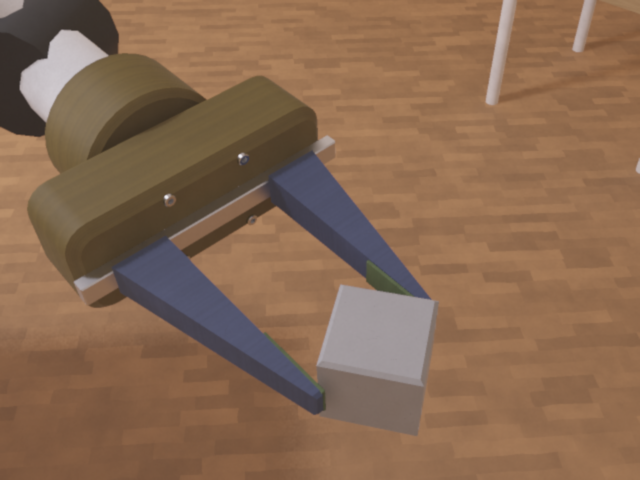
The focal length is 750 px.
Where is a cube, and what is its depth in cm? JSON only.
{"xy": [377, 359], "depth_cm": 22.7}
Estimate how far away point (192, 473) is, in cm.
101.1
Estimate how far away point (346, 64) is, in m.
1.880
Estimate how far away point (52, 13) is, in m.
0.356
